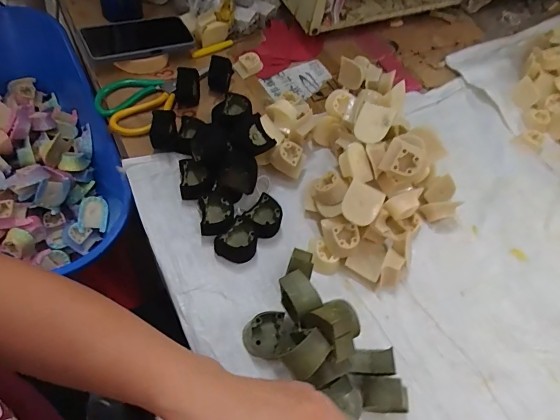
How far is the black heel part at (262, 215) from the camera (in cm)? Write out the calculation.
Endpoints: (280, 205), (254, 231)
True size ~ 4.6 cm
Size in the image = sqrt((280 - 254)**2 + (231 - 205)**2) = 37 px
Focal length ~ 370 px
Distance = focal length * true size / size in the image = 370 * 4.6 / 37 = 46.0 cm
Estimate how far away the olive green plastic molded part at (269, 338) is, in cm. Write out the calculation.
Endpoints: (242, 331), (296, 331)
True size ~ 5.7 cm
Size in the image = 296 - 242 = 54 px
Distance = focal length * true size / size in the image = 370 * 5.7 / 54 = 39.1 cm
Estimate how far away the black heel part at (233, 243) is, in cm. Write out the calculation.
Endpoints: (239, 216), (239, 264)
True size ~ 5.7 cm
Size in the image = 264 - 216 = 48 px
Distance = focal length * true size / size in the image = 370 * 5.7 / 48 = 43.9 cm
